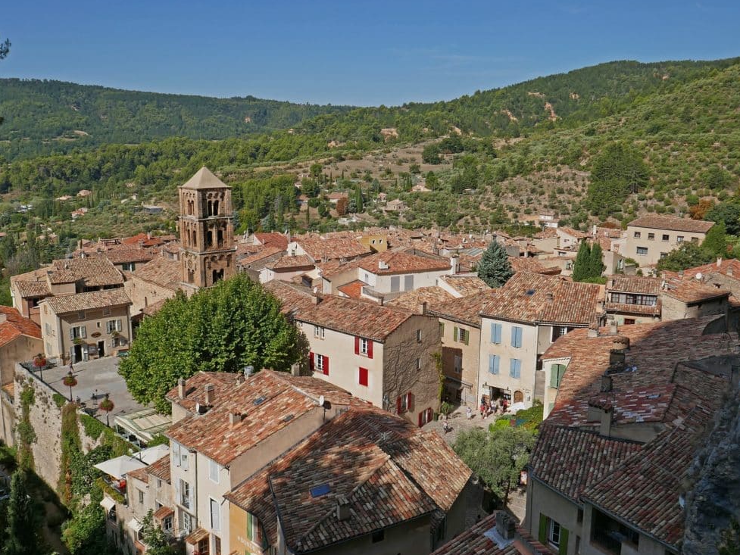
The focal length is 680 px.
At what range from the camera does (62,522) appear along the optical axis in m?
33.9

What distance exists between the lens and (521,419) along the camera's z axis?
103ft

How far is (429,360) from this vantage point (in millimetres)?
33964

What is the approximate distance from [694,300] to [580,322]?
575 cm

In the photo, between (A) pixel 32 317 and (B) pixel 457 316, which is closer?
(B) pixel 457 316

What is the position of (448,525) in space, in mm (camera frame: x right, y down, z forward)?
(2233, 7091, 19346)

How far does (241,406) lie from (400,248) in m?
38.6

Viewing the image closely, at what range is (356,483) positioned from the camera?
1778cm

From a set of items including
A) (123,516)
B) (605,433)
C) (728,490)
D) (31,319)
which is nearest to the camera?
(728,490)

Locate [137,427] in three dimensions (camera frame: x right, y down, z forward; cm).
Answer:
(-1082, 698, 3163)

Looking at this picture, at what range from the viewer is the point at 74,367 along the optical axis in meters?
43.5

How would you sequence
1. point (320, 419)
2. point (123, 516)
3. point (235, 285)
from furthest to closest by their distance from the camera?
point (235, 285)
point (123, 516)
point (320, 419)

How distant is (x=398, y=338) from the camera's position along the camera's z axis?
31836 millimetres

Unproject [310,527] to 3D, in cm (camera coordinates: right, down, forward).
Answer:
(-143, 597, 1617)

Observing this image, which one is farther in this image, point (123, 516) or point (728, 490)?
point (123, 516)

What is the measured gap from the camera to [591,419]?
17177mm

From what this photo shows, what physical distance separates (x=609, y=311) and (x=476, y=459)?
14.5m

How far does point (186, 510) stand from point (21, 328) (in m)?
29.0

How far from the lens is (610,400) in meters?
17.7

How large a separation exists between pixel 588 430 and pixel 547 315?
17.4 metres

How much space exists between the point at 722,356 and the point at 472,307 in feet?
62.2

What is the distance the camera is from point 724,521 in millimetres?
8699

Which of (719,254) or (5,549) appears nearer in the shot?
(5,549)
